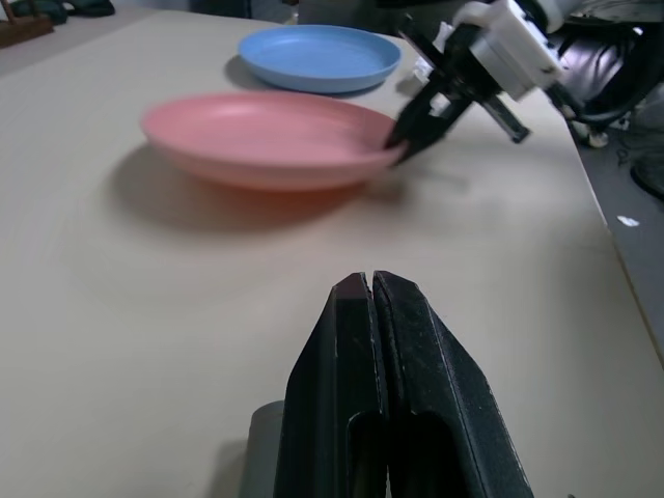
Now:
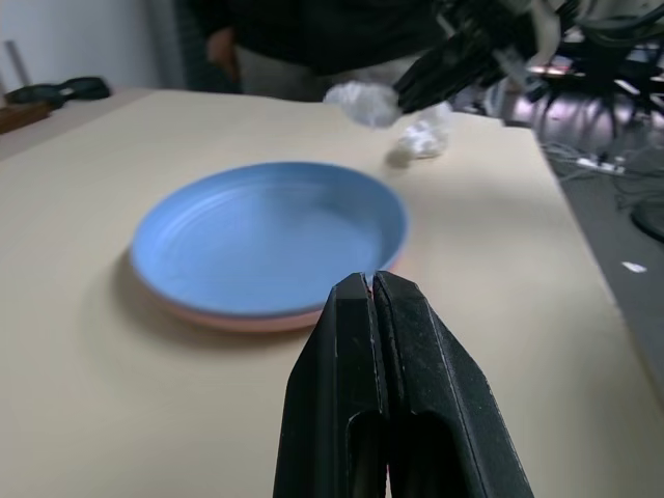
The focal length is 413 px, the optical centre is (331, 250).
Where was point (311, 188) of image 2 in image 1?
[327, 110]
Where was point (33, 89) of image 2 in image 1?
[34, 2]
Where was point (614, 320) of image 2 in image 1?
[608, 239]
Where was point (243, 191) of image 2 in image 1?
[260, 110]
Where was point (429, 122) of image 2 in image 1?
hidden
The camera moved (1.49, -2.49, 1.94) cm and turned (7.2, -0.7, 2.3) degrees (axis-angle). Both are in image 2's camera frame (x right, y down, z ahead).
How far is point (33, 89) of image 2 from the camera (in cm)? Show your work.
Same point in image 1: (34, 2)
Lens distortion: small
With the camera's turn undone = (34, 2) rotated by (-7.2, 0.7, -2.3) degrees = (51, 81)
Disparity in x = 51 − 33 = 18 px
Pixels from centre = 51 − 331 = -280 px
Depth = (focal length × move right − pixels from centre × move ahead) / disparity = (413 × 1.49 − (-280) × 1.94) / 18 = (615.37 − (-543.2)) / 18 = 1158.57 / 18 = 64.4 cm
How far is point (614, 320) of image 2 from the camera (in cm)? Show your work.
Same point in image 1: (608, 239)
Lens distortion: small
With the camera's turn undone = (608, 239) rotated by (-7.2, 0.7, -2.3) degrees = (617, 280)
Disparity in y = 280 − 320 = -40 px
Pixels from centre = 280 − 250 = 30 px
Depth = (focal length × move down − pixels from centre × move ahead) / disparity = (413 × (-2.49) − 30 × 1.94) / (-40) = (-1028.37 − 58.2) / (-40) = -1086.57 / (-40) = 27.2 cm
